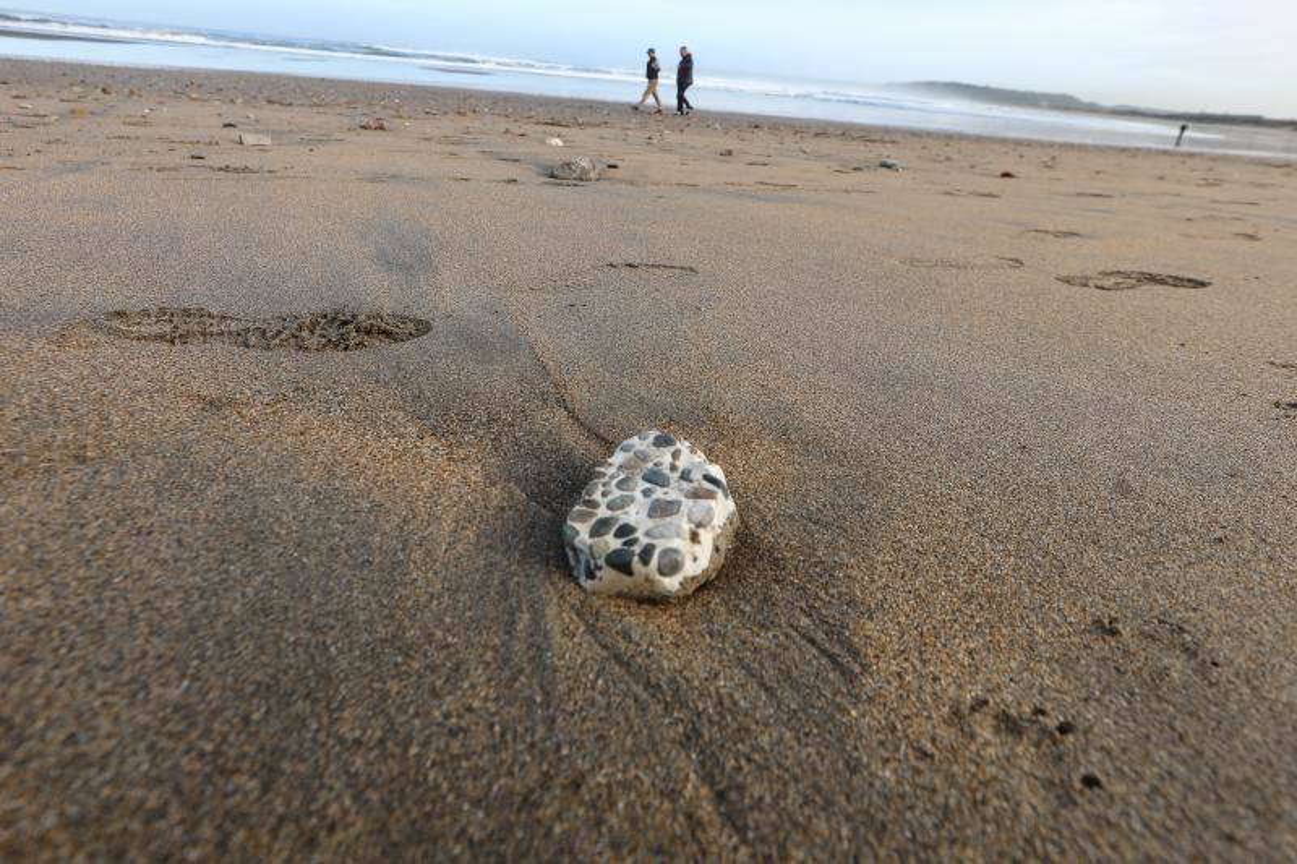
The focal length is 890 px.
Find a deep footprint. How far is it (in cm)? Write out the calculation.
Location: (266, 329)
Edges: (104, 323), (428, 329)
Size in pixels = √((428 − 104)² + (329 − 323)²) = 324 px
True size ≈ 27.4 cm
Distance = focal length × true size / size in pixels = 890 × 27.4 / 324 = 75.3 cm
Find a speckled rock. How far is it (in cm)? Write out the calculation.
Location: (650, 521)
Edges: (581, 584), (719, 466)
Size in pixels = √((719 − 581)² + (584 − 466)²) = 182 px
True size ≈ 10.1 cm
Distance = focal length × true size / size in pixels = 890 × 10.1 / 182 = 49.4 cm
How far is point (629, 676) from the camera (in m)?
0.430
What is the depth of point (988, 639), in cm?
46.3
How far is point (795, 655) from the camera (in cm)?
45.0
